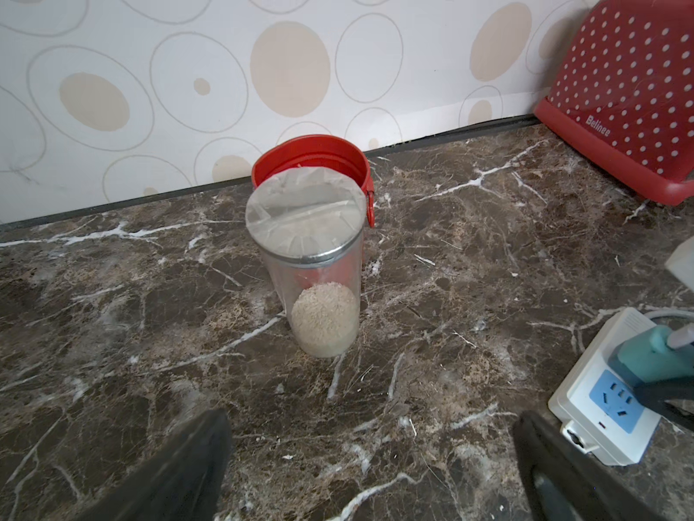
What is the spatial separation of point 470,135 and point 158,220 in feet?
1.578

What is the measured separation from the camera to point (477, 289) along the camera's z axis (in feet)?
1.032

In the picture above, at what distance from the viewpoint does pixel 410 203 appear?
0.391 metres

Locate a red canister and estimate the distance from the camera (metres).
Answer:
(312, 158), 0.288 metres

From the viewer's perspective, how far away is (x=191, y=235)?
0.367m

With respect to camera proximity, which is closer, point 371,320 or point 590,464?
point 590,464

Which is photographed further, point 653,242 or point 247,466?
point 653,242

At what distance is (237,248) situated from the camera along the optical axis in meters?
0.354

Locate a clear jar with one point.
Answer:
[312,279]

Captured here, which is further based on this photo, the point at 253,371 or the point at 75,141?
the point at 75,141

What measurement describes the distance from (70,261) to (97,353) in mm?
126

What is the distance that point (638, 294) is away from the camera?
305 mm

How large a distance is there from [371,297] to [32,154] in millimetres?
421

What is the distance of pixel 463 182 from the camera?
1.357 ft

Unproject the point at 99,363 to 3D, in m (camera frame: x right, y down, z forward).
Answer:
(-0.223, 0.087, 0.284)

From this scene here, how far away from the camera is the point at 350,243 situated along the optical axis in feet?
0.532

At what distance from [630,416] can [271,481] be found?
284mm

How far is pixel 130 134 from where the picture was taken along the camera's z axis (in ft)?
1.256

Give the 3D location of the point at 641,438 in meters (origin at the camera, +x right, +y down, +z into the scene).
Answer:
(0.224, 0.127, 0.204)
